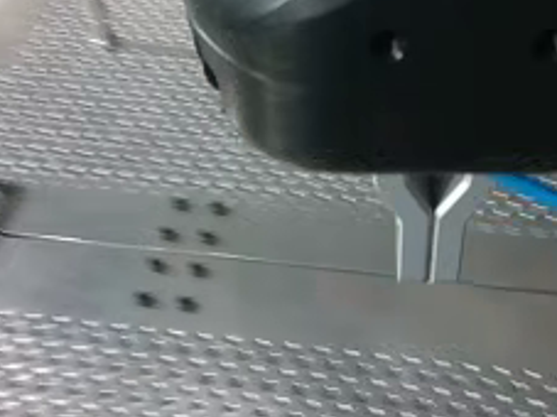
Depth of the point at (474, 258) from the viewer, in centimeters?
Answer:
53.6 cm.
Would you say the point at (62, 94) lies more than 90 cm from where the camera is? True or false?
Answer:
False.
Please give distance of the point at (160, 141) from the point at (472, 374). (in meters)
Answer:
0.329 m.
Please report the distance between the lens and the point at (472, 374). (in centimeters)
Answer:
47.3 cm.
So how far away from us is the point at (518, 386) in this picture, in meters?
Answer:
0.465 m.
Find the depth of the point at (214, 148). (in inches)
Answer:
25.1 in.
